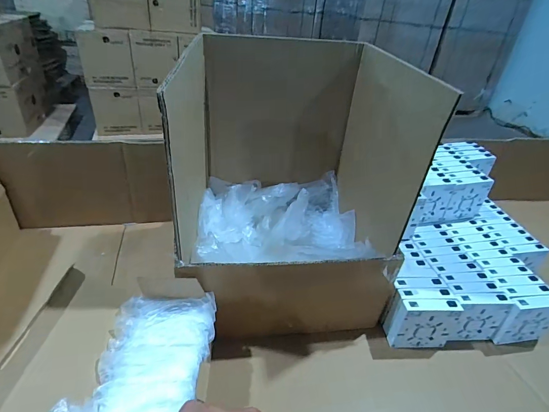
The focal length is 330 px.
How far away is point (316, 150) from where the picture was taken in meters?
0.67

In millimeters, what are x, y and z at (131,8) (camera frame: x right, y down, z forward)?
(-997, -1377, 2283)

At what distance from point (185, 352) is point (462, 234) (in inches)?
20.97

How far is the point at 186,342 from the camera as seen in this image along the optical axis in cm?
37.0

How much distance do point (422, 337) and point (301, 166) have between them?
1.246 feet

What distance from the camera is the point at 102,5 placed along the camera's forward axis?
7.402 feet

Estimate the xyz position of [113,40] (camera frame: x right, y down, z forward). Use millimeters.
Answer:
(-1054, -1084, 2140)

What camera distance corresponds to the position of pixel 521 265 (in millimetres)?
549

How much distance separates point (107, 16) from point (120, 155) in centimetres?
225.6

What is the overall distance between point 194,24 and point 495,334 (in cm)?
254.8

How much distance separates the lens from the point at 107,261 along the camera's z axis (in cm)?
59.4

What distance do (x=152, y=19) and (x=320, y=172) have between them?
226.9 cm

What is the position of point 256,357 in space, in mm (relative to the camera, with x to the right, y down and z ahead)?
(-26, 217, 468)

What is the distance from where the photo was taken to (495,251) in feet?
1.90

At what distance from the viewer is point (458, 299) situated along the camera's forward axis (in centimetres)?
47.5

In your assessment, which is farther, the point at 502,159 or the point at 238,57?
the point at 502,159

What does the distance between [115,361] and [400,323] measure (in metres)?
0.37

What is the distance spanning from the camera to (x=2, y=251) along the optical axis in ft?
1.87

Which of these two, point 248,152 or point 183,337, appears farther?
point 248,152

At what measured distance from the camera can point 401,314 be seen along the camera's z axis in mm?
470

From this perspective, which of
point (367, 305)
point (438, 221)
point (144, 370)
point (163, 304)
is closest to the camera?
point (144, 370)

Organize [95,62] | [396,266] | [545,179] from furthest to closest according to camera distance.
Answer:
[95,62] > [545,179] > [396,266]

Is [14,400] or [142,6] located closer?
[14,400]
